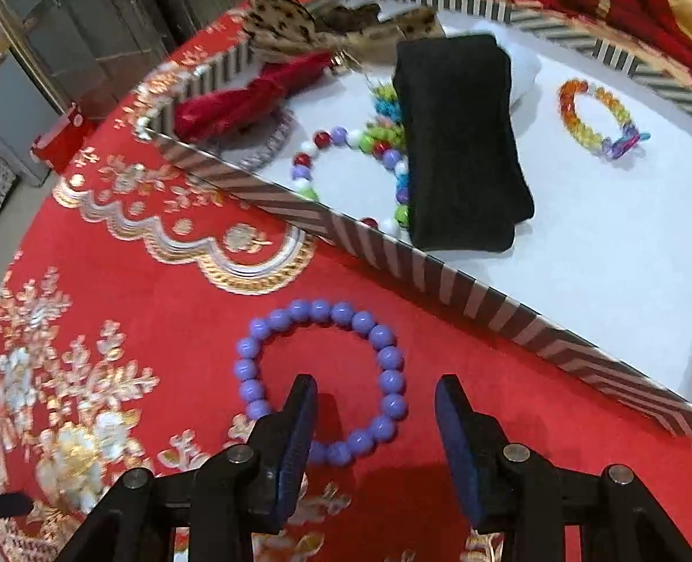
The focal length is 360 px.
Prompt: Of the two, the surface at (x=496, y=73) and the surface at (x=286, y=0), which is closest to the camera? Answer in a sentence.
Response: The surface at (x=496, y=73) is nearer.

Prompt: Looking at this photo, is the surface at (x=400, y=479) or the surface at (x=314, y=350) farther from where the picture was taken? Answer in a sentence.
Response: The surface at (x=314, y=350) is further.

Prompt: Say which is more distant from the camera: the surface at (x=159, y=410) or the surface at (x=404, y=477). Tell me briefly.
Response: The surface at (x=159, y=410), I'd say.

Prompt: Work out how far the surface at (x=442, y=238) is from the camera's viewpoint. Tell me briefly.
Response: About 0.139 meters from the camera.

